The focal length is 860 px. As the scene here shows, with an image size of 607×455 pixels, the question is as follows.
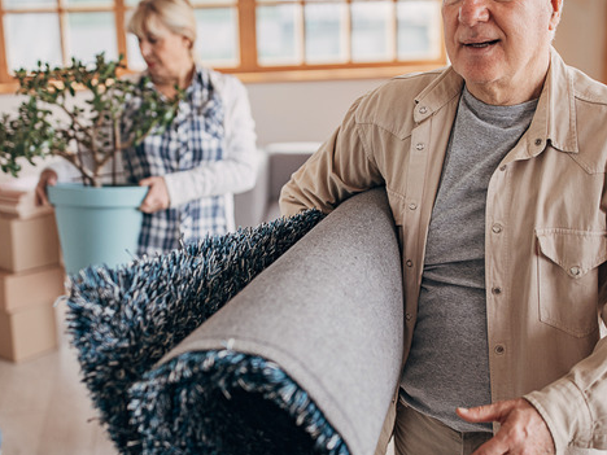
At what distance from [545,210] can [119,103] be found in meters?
1.64

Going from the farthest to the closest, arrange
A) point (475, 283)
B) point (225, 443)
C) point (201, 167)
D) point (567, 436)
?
point (201, 167) > point (475, 283) > point (567, 436) > point (225, 443)

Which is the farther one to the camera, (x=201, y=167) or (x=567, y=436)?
(x=201, y=167)

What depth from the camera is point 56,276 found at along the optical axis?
3.73 m

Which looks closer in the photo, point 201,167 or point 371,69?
point 201,167

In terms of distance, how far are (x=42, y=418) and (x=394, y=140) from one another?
2.37 metres

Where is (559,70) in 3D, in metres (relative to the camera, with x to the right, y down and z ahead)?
(0.36, -0.22, 1.22)

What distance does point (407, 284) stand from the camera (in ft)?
4.11

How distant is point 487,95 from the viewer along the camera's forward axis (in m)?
1.24

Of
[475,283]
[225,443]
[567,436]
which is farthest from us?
[475,283]

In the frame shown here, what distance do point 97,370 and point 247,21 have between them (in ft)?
16.7

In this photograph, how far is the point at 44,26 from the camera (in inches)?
217

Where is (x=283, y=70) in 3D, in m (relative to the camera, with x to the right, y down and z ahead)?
(-0.14, -1.05, 5.77)

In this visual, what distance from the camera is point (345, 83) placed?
5.67 metres

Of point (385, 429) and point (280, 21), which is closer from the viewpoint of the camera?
point (385, 429)

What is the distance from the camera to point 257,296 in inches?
31.2

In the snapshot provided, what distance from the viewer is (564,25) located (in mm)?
5462

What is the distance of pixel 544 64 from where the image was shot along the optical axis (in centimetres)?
123

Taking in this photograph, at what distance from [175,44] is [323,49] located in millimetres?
3252

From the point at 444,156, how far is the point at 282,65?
15.2ft

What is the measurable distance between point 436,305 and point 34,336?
285 centimetres

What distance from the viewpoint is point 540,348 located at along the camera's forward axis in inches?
46.9

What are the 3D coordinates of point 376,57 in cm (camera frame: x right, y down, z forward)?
(50, -116, 587)
